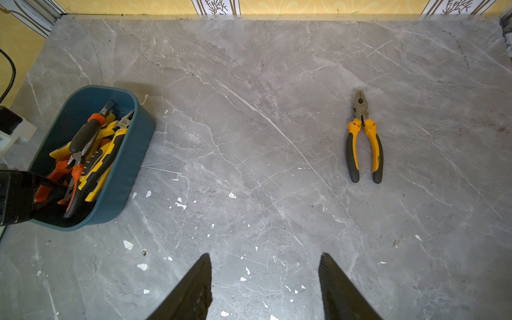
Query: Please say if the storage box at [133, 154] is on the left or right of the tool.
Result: Left
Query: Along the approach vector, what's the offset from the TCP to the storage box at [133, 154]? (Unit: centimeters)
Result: 24.6 cm
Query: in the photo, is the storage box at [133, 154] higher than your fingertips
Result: Yes
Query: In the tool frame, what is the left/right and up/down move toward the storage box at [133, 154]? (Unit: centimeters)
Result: 24.6 cm left / 5.5 cm down
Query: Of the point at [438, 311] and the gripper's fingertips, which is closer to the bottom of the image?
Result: The point at [438, 311]
